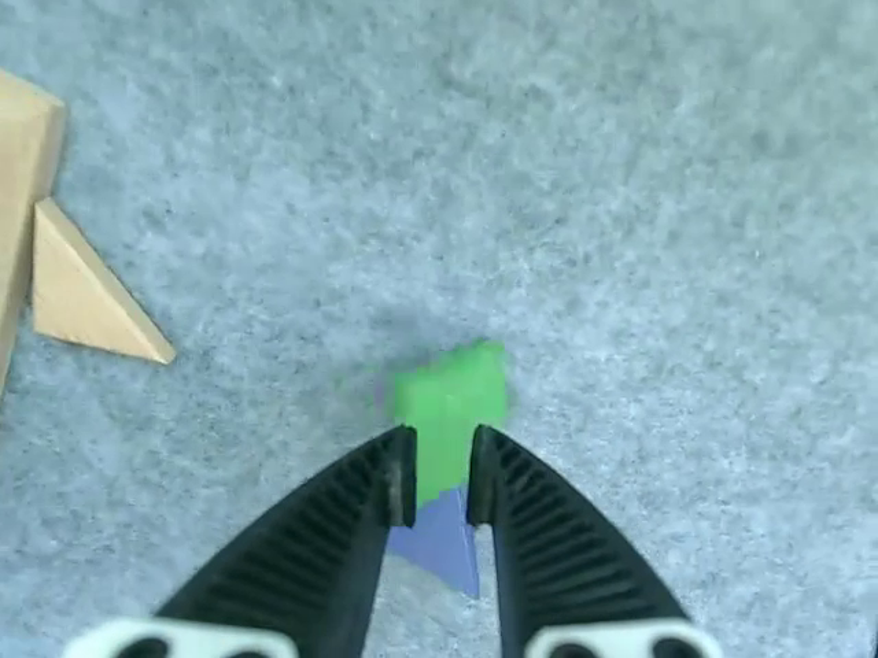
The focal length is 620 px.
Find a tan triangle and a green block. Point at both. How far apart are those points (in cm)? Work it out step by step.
Tan triangle: pixel (84, 307), depth ≈ 15.6 cm
Green block: pixel (456, 394), depth ≈ 16.5 cm
Offset in the image plane ≈ 9.6 cm
Depth offset = 16.5 - 15.6 = 0.9 cm
Distance = √(offset in the image plane² + depth offset²) = √(9.6² + 0.9²) = 9.6 cm
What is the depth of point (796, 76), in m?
0.144
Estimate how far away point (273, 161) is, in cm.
15.2
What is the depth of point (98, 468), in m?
0.186
